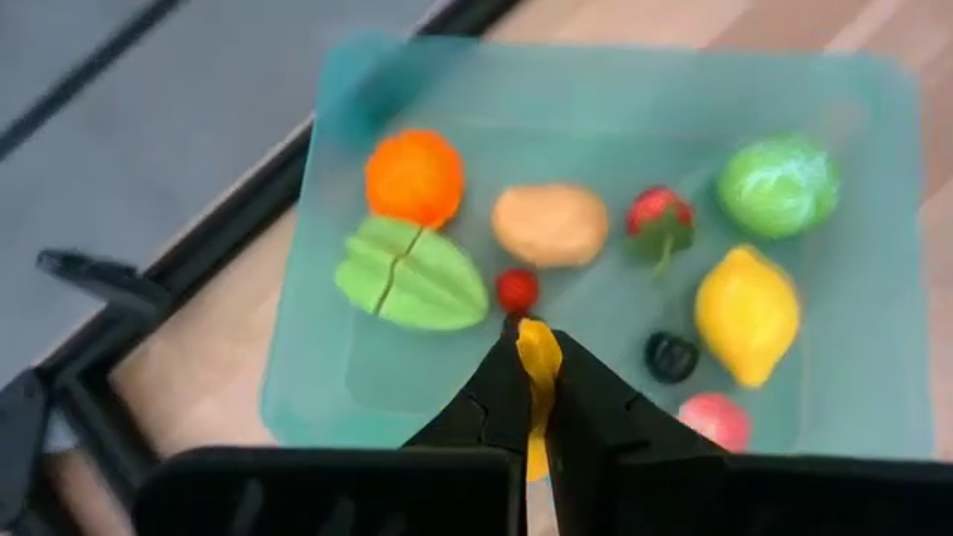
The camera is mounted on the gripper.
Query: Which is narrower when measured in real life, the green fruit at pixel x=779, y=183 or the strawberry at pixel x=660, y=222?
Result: the strawberry
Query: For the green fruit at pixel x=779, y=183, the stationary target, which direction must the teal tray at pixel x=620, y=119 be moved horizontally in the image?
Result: right
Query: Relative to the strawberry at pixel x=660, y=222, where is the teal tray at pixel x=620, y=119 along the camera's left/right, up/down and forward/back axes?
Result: 1.0 cm left, 6.1 cm up and 3.3 cm forward
